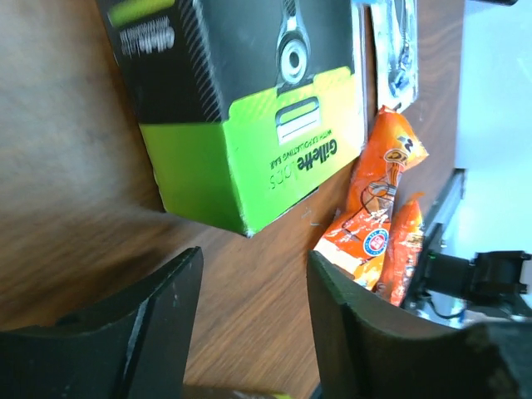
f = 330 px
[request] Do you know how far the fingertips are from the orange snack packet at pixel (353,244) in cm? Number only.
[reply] 13.5
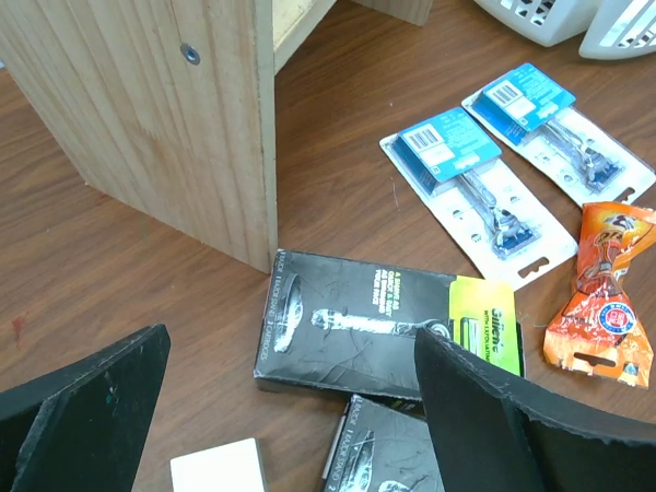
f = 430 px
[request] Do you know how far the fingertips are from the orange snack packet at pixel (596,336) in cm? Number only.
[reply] 30.3
